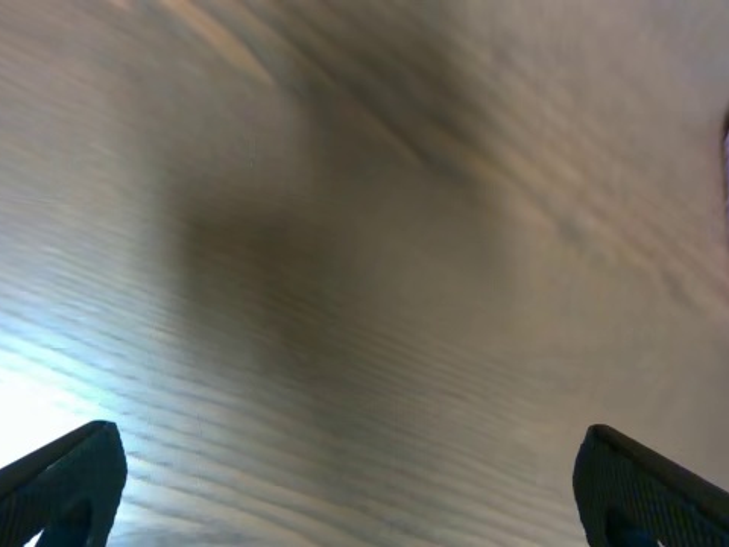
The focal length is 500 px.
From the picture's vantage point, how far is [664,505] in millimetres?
71

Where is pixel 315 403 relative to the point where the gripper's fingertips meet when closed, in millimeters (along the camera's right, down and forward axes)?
(-17, 23, 122)

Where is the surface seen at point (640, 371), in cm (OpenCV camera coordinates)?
(15.8, 5.6, 28.7)

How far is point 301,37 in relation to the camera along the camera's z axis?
0.704 ft

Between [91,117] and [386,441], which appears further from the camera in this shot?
[386,441]

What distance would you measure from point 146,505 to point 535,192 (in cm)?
23.2

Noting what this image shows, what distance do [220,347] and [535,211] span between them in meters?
0.171

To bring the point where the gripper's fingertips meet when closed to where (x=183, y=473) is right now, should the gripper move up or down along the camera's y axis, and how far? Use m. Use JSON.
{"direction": "down", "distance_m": 0.047}

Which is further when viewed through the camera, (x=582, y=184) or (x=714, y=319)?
(x=714, y=319)

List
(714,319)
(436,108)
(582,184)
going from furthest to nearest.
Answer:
(714,319)
(582,184)
(436,108)

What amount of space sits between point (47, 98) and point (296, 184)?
0.327 feet

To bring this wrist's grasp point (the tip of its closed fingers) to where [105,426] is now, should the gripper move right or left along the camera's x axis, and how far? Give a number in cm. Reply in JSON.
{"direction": "left", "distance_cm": 4.3}

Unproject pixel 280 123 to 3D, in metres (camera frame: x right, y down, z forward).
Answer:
(-0.036, -0.064, 0.211)

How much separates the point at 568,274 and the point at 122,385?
22.3 cm

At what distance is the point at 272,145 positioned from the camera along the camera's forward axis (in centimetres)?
21.0

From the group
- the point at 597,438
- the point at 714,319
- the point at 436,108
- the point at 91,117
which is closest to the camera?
the point at 597,438

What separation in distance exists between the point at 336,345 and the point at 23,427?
124mm

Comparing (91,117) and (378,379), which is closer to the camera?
(91,117)

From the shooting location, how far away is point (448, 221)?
0.792 ft

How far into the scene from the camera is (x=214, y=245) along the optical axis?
0.661 ft

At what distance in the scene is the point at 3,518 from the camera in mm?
62

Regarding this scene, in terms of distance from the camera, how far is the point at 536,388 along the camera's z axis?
26.1 centimetres

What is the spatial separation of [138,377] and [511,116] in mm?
214

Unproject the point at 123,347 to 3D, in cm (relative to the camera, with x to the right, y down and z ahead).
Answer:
(-9.4, 2.9, 18.9)

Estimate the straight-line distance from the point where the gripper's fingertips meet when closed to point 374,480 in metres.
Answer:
0.146

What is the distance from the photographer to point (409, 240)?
0.767 ft

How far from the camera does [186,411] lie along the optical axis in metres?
0.197
